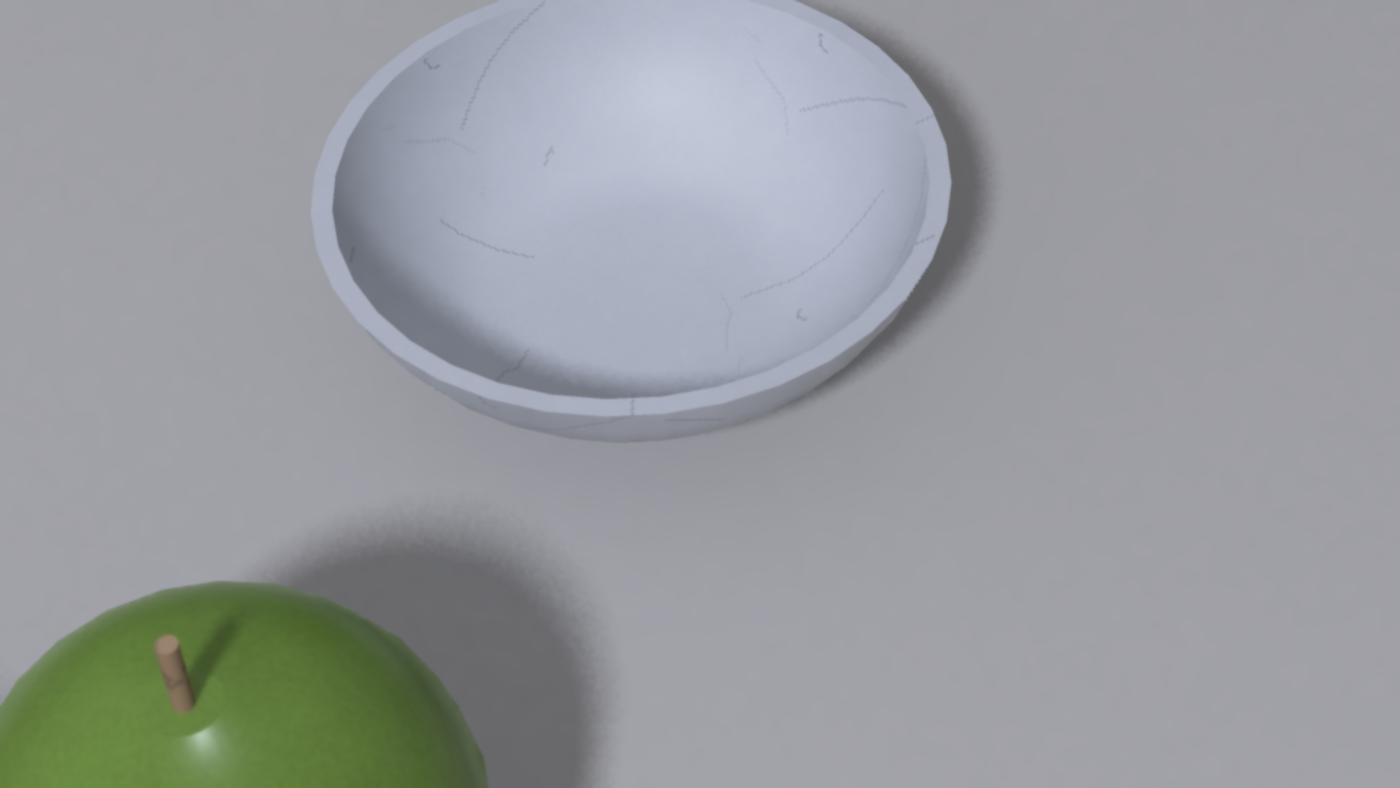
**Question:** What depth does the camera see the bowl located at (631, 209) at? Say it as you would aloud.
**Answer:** Forty centimetres

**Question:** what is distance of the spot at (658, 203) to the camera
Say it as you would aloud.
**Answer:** Forty centimetres

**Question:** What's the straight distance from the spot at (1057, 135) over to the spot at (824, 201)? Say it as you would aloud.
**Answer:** Four centimetres

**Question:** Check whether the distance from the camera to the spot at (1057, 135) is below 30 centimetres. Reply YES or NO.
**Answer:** NO

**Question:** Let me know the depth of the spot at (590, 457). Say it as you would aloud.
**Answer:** Thirty-seven centimetres

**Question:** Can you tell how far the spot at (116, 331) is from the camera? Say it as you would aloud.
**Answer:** Thirty-nine centimetres

